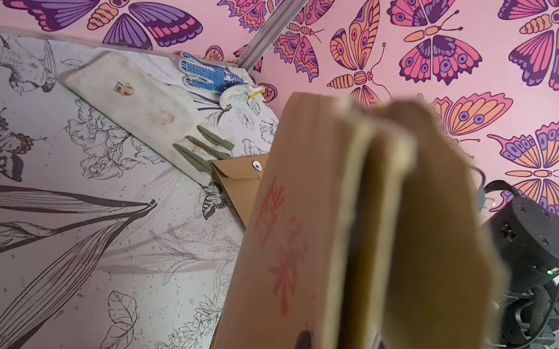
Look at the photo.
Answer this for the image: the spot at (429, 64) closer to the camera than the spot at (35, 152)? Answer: no
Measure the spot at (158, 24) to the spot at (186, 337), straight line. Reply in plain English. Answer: I'd say 53.7 centimetres.
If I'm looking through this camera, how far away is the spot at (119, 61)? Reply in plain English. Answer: I'd say 55.3 centimetres.
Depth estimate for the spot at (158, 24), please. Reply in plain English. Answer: About 63.3 centimetres from the camera.
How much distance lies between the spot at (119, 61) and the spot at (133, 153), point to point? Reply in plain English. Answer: I'd say 17.2 centimetres.
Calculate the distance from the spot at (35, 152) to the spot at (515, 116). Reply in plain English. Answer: Estimated: 83.0 centimetres.
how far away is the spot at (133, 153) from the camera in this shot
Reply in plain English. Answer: 48.6 centimetres or so.
